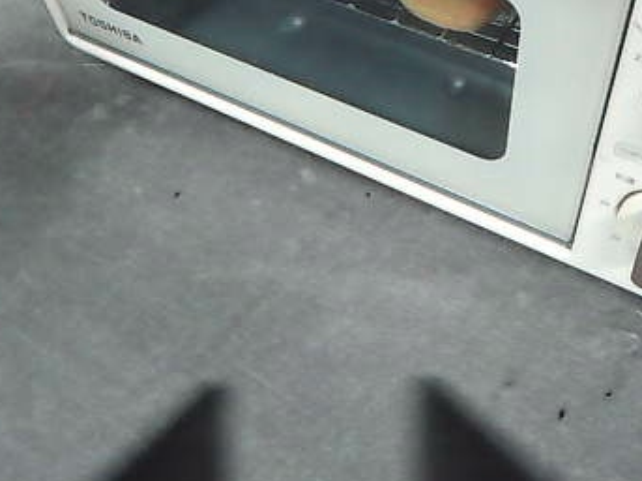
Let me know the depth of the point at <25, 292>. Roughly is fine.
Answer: About 413 millimeters.
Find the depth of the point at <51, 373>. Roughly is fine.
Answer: About 389 millimeters.
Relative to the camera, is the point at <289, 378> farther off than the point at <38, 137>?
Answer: No.
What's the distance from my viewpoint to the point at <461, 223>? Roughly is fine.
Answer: About 413 millimeters.
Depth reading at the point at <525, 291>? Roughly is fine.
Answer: About 389 millimeters.
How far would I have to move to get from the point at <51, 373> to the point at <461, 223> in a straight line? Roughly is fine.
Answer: About 205 millimeters.
